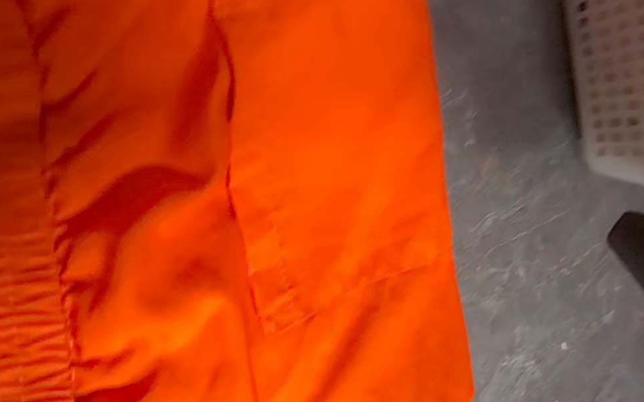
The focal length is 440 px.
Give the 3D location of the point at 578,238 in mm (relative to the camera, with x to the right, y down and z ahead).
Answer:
(210, 28, 377)

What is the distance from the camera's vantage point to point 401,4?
0.714ft

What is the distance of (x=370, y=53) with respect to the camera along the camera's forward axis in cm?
20.9

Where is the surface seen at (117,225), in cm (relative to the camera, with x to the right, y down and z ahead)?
(-7.1, 0.8, 15.3)

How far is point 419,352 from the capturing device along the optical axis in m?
0.240

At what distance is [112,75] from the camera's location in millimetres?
154

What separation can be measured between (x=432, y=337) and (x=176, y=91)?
17.7 centimetres

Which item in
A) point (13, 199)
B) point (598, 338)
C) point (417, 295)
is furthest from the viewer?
point (598, 338)

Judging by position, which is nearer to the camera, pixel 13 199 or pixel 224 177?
pixel 13 199

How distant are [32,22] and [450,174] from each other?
23.6 centimetres

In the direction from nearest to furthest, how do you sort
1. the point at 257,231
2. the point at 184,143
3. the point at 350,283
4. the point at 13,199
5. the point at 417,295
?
the point at 13,199, the point at 184,143, the point at 257,231, the point at 350,283, the point at 417,295

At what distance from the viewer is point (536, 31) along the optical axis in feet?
1.132

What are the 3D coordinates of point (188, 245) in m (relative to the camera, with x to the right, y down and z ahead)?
(-0.050, 0.015, 0.166)

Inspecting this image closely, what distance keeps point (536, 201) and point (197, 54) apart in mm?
280

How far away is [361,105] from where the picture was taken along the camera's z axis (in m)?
0.211

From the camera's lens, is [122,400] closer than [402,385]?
Yes

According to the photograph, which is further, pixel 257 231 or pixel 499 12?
pixel 499 12

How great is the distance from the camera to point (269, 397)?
191 mm

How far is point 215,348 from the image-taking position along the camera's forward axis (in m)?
0.169

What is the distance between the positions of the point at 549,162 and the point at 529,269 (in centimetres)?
8.1

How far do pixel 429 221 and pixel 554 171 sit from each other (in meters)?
0.171

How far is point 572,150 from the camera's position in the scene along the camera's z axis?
374 millimetres

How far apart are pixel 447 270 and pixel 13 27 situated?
0.735 ft
